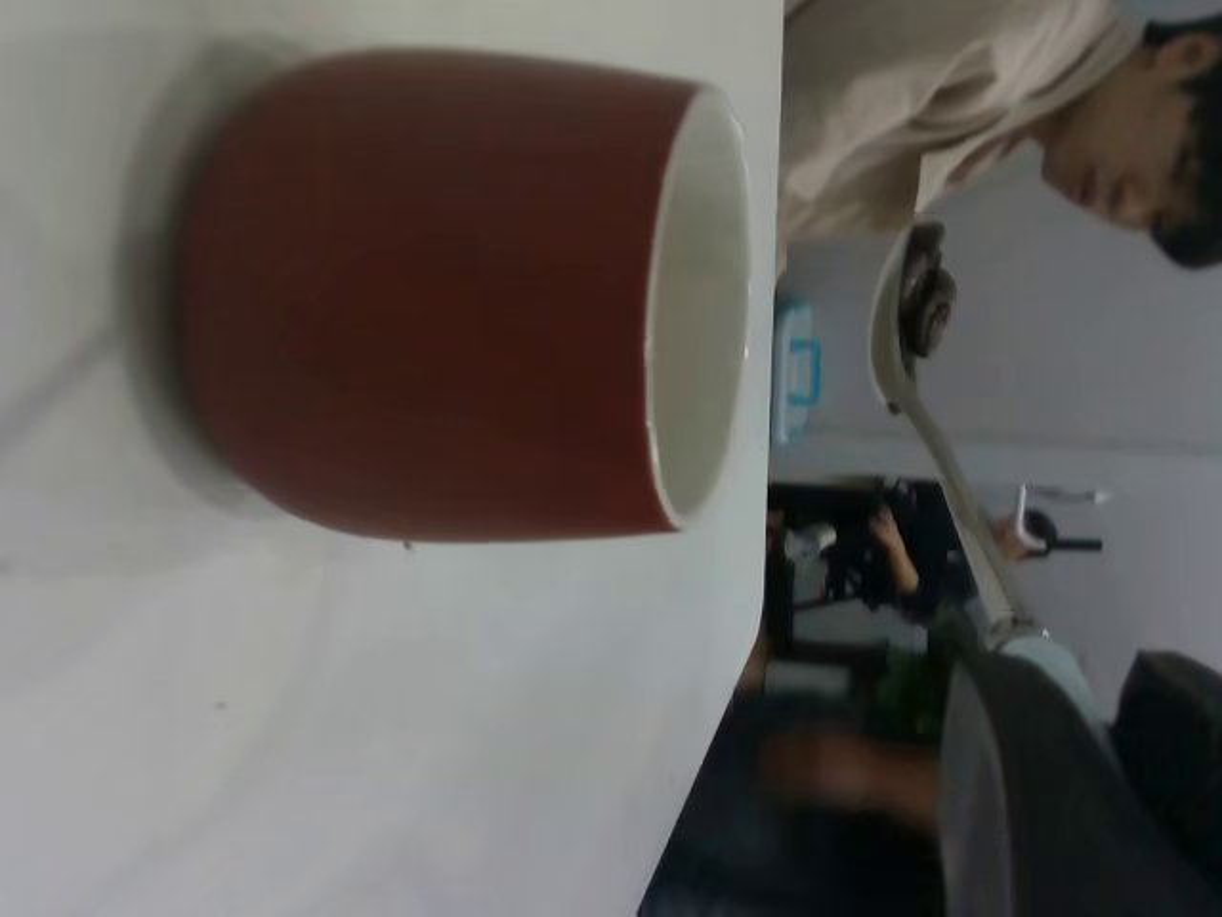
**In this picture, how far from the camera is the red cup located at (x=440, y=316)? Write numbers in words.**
eighteen centimetres

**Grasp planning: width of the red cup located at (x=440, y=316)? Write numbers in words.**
eleven centimetres

